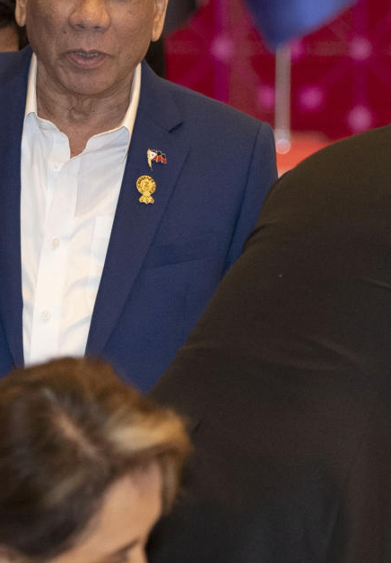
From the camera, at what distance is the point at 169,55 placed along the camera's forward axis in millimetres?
14267

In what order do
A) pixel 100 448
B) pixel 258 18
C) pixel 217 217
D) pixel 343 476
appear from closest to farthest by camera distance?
pixel 100 448, pixel 343 476, pixel 217 217, pixel 258 18

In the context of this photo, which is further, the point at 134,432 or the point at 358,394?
the point at 358,394

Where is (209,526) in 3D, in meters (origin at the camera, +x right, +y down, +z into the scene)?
(0.02, 0.29, 3.83)

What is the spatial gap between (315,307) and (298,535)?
0.30 m

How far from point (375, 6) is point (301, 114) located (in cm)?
65

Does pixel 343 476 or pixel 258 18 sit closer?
pixel 343 476

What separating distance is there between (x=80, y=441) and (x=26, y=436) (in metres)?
0.05

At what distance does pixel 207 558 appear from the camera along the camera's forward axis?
3842 millimetres

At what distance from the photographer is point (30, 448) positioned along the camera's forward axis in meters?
2.91

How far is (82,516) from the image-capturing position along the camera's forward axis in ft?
9.48

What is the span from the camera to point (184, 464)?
150 inches

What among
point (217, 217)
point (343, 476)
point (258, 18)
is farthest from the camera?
point (258, 18)

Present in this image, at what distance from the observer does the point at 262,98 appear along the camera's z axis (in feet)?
47.7

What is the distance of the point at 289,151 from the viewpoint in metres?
13.6

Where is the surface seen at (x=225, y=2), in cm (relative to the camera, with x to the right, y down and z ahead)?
(13, -124, 1425)

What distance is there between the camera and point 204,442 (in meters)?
3.90

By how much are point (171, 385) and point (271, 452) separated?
0.79 ft

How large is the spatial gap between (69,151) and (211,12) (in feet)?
31.7

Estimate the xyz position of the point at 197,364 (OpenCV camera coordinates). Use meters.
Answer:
(0.00, 0.10, 4.01)

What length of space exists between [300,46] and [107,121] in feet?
31.8

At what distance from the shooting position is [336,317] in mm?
3891

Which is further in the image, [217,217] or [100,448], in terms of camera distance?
[217,217]
